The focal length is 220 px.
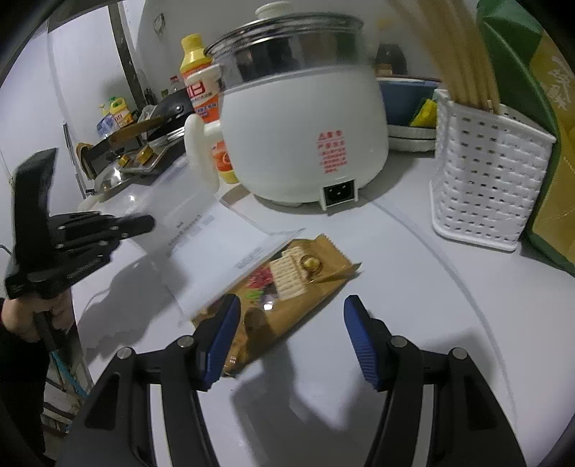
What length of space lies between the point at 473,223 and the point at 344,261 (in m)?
0.117

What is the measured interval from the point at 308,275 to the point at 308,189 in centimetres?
8.5

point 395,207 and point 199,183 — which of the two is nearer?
point 395,207

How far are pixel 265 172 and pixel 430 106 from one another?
0.224 metres

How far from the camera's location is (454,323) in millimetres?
110

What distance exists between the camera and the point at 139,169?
36.8 centimetres

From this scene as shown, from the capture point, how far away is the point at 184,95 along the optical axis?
1.475 feet

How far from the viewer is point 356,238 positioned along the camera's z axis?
7.31 inches

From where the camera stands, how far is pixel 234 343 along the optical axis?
0.417 feet

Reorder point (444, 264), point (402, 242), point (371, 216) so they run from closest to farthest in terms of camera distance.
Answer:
point (444, 264) → point (402, 242) → point (371, 216)

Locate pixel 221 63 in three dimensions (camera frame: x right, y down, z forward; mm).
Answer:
(-61, -155, 140)

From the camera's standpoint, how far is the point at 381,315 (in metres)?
0.132

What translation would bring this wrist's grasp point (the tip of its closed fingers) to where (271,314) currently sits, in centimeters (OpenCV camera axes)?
(-1.3, 1.1, 0.3)

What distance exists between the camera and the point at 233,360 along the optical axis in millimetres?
124

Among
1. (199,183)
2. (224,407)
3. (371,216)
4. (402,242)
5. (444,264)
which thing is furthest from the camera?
(199,183)

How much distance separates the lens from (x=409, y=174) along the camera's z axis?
24.2 cm

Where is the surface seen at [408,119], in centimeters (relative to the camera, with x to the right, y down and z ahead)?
(15.8, -16.2, 23.4)

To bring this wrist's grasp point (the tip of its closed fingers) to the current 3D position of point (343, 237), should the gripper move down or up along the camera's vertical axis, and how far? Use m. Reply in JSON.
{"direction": "up", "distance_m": 0.039}

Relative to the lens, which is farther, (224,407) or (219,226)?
(219,226)

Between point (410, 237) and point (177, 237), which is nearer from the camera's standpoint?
point (410, 237)

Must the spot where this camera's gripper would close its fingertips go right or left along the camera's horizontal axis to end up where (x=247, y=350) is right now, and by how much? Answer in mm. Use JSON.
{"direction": "left", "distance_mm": 29}

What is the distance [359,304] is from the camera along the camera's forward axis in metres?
0.103

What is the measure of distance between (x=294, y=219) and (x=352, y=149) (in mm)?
91

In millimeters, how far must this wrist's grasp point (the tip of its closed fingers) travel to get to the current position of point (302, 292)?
11

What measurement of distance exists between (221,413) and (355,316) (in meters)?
0.106

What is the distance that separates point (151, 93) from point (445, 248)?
136.3cm

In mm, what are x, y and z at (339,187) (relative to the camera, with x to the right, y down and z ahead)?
(44, -48, 194)
